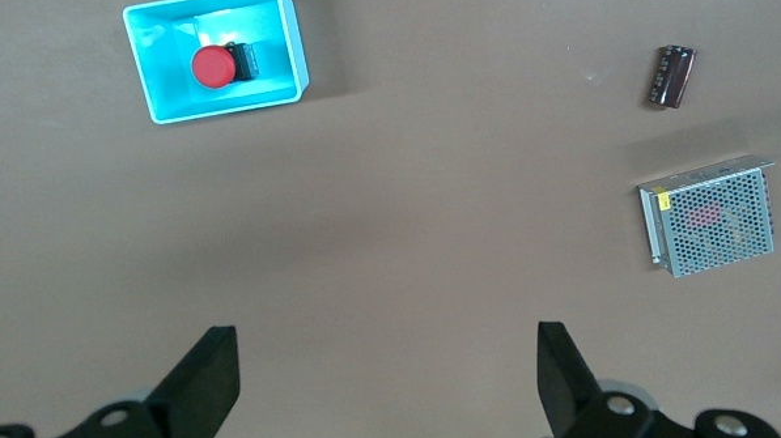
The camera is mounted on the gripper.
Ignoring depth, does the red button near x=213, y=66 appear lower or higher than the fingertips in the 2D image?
higher
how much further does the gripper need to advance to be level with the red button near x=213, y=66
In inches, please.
11.6
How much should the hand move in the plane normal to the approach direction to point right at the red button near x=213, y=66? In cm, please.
17.6 left; 10.6 up
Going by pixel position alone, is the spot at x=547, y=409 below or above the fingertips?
below
